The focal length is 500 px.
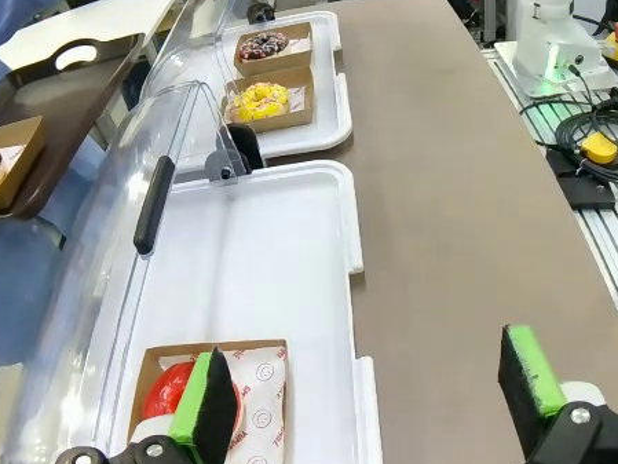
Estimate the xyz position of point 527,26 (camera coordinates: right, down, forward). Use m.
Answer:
(0.441, -0.408, 0.876)

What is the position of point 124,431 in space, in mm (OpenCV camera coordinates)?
(-176, 193, 430)

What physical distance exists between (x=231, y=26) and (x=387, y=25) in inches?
13.30

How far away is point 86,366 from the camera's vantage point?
11.41 inches

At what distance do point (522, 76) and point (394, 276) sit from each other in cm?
67.5

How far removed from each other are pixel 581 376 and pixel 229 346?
1.074ft

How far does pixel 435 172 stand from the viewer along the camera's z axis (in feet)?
2.00

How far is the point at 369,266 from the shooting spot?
529 mm

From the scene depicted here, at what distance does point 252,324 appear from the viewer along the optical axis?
1.635 ft

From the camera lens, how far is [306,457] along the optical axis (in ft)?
1.29

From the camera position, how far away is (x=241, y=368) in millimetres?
452

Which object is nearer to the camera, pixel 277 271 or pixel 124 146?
pixel 124 146

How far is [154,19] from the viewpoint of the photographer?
1.22 meters

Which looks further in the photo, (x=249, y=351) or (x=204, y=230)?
(x=204, y=230)

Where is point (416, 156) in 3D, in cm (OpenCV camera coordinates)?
(14.0, -9.8, 63.3)

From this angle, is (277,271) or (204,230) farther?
(204,230)

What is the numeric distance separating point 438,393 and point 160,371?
0.859 ft

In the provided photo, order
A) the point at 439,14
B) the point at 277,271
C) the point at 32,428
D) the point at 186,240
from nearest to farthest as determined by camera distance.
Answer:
1. the point at 32,428
2. the point at 277,271
3. the point at 186,240
4. the point at 439,14

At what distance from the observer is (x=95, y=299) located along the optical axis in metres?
0.32

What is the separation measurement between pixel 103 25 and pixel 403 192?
3.785 ft

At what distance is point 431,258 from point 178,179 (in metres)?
0.35

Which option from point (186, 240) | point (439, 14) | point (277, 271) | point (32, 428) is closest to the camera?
point (32, 428)

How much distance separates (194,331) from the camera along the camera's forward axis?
50.5cm
